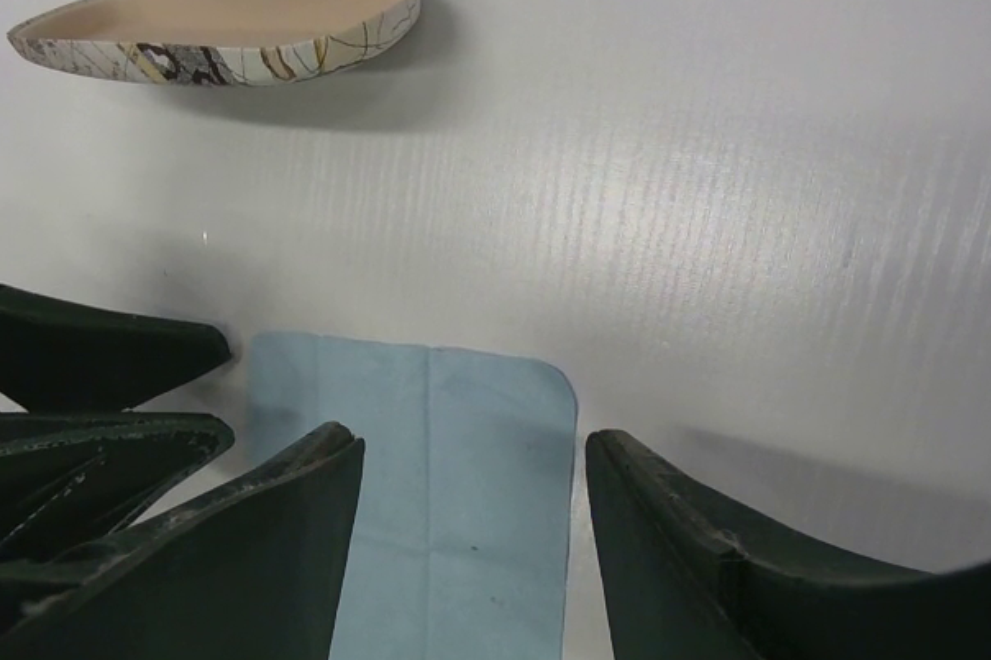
how far left or right do the fingers have to go to be in line with the light blue cloth located at (447, 644)
Tell me briefly. 0.01 m to the left or so.
